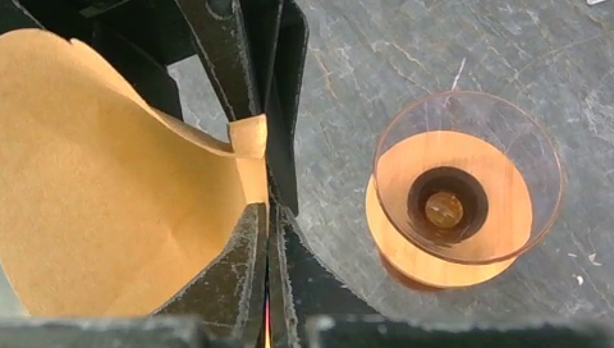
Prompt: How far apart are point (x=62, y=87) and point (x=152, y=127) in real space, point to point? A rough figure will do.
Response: ~0.03 m

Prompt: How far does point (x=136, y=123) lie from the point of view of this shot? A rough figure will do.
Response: Estimated at 0.15 m.

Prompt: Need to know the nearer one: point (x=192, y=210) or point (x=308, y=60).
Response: That's point (x=192, y=210).

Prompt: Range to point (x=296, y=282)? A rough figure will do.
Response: I'd estimate 0.09 m.

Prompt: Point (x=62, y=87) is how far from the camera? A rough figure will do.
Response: Close to 0.15 m.

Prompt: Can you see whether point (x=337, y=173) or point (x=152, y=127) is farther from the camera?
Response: Point (x=337, y=173) is the farther one.

